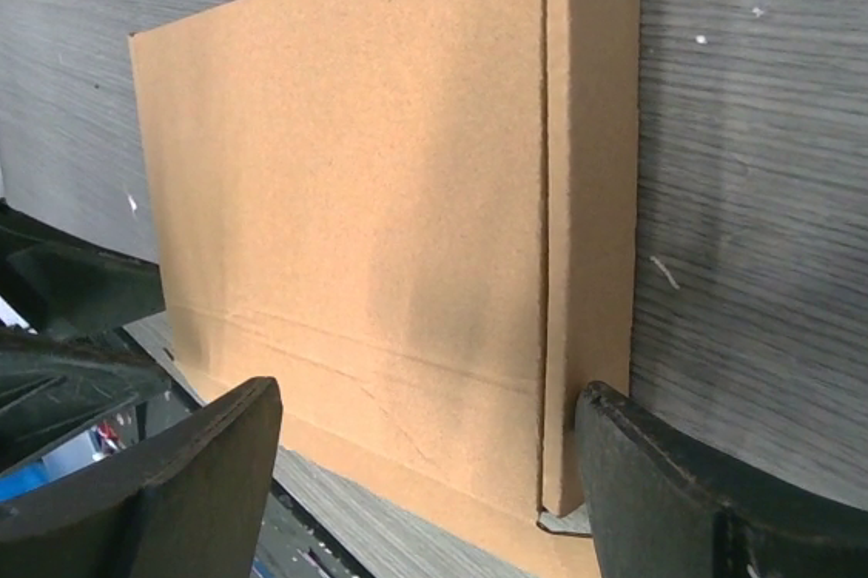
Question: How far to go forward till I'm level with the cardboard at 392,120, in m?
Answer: 0.057 metres in the pointing direction.

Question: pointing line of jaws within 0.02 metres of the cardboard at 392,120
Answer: No

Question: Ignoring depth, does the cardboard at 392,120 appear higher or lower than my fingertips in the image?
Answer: In the image, the cardboard at 392,120 appears higher than the fingertips.

